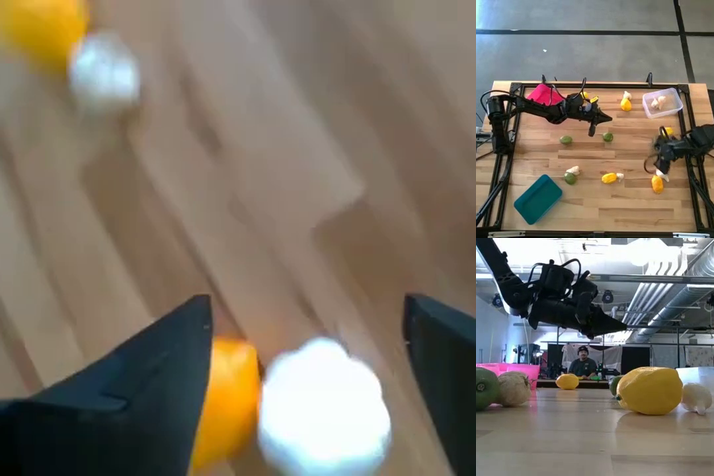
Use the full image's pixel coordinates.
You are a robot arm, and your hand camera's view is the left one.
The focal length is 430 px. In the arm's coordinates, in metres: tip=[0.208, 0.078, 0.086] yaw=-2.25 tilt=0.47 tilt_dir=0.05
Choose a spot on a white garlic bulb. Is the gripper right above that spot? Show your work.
White garlic bulb: at (323, 405)
Where the gripper would land: (363, 276)
Error right in the image ≈ -0.009 m
Error up in the image ≈ -0.045 m
Image right, in the arm's axes = (cos(yaw), sin(yaw)) = (cos(-2.25), sin(-2.25)) = (-0.628, -0.778)
Image up, in the arm's axes = (-sin(yaw), cos(yaw)) = (0.778, -0.628)
Move = error right * image right + error up * image up = -0.009 * (-0.628, -0.778) + (-0.045) * (0.778, -0.628) = (-0.029, 0.035) m
Goal = tip + move = (0.208, 0.078) + (-0.029, 0.035) = (0.179, 0.113) m
Length of the move = sqrt((-0.029)^2 + 0.035^2) = 0.045 m
Lined up (within 0.02 m)? 0.045 >= 0.02, so no
